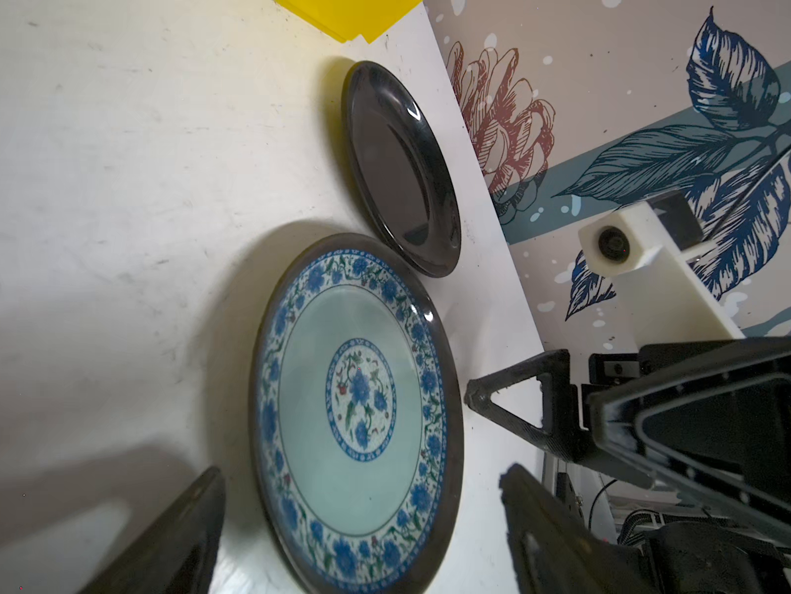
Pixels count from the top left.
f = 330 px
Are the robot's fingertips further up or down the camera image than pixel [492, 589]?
up

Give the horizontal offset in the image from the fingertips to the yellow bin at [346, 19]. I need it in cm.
left: 1.0 cm

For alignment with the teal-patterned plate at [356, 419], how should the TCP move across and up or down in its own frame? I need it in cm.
left: 0.3 cm, down: 3.6 cm

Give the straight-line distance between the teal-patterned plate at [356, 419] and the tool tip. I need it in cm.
6.5 cm

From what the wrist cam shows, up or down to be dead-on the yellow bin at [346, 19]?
up

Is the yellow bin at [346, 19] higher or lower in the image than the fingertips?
higher

